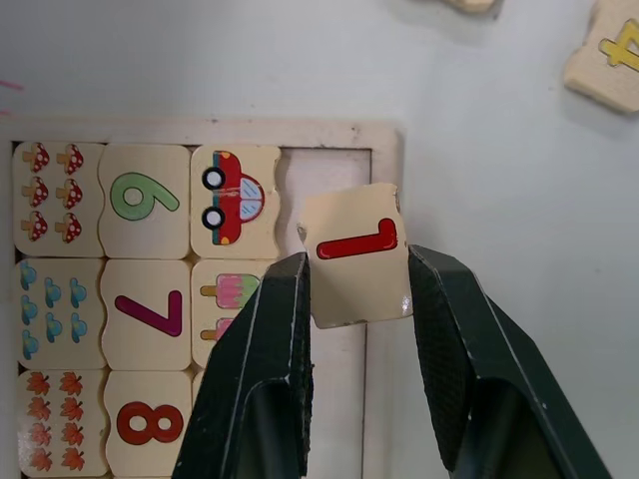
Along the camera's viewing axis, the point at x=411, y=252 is 9.8 centimeters out.
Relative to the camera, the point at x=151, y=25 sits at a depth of 12.3 centimeters.
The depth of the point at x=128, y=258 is 12.4 centimeters.
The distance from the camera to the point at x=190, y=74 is 12.5 centimeters.
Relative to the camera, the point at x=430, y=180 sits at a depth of 13.0 centimeters.
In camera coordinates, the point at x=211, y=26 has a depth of 12.4 centimeters.
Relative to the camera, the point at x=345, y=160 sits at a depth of 12.7 centimeters.
